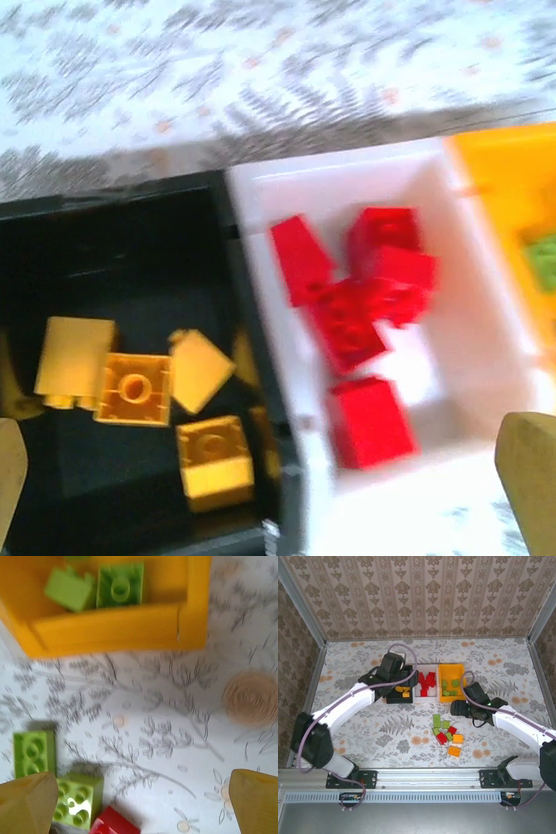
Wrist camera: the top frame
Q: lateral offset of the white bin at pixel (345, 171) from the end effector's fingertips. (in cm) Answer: right by 4.6 cm
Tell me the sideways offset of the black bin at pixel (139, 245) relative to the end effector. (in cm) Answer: left by 6.5 cm
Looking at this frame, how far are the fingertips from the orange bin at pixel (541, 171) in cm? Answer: roughly 29.6 cm
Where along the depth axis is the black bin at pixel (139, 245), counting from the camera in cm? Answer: roughly 26.7 cm
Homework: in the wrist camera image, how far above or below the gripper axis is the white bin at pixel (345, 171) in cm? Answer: up by 0.7 cm
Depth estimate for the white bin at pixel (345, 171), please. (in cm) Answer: roughly 24.6 cm
